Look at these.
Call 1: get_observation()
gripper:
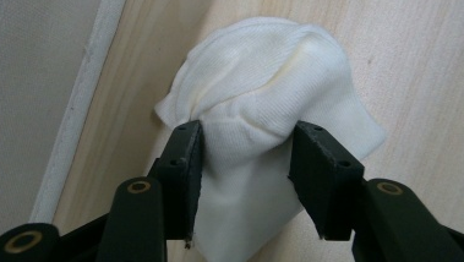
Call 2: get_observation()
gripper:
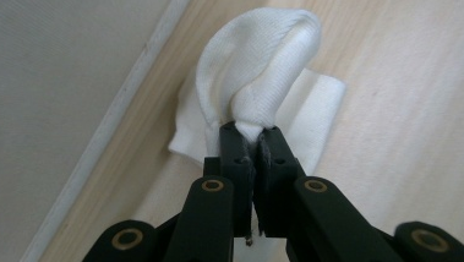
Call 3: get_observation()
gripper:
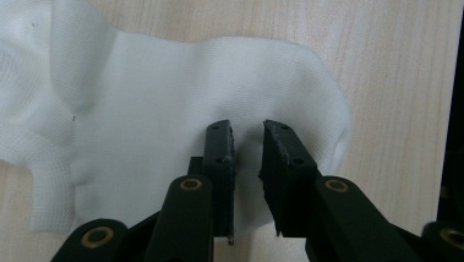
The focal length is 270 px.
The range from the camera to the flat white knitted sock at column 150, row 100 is 112 millimetres.
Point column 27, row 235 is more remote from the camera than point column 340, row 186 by 34 millimetres.
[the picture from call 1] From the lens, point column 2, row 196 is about 91 millimetres away.
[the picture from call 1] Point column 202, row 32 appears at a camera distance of 114 millimetres.
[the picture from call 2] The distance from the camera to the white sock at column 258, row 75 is 99 millimetres.
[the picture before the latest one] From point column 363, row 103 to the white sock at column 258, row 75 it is 68 millimetres.
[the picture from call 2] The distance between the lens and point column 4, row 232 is 108 millimetres.
